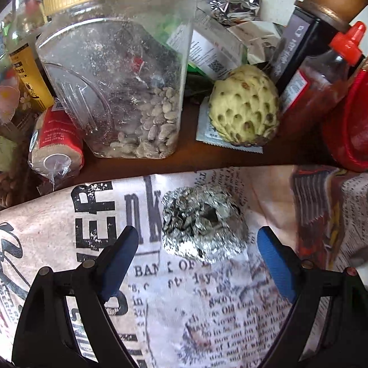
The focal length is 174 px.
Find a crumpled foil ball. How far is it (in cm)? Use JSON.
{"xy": [202, 223], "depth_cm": 12.0}
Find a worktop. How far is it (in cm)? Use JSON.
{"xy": [253, 158], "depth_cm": 17.4}
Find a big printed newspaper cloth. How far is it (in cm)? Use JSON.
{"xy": [197, 311], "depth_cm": 11.6}
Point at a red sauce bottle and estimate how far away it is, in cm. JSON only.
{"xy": [318, 82], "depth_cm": 11.2}
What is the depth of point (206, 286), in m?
0.12
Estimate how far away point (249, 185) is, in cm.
16.0
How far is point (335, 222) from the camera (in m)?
0.16
